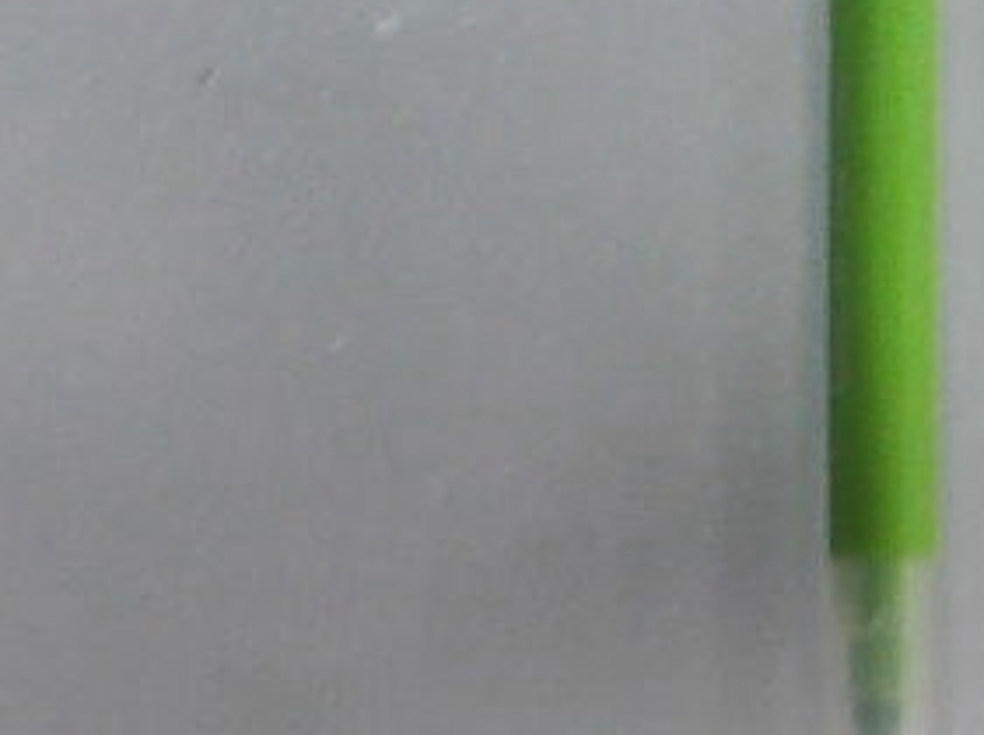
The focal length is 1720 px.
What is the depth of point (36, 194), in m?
0.26
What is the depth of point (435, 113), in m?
0.26
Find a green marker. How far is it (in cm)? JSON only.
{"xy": [884, 281], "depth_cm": 25.8}
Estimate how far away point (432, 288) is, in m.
0.26
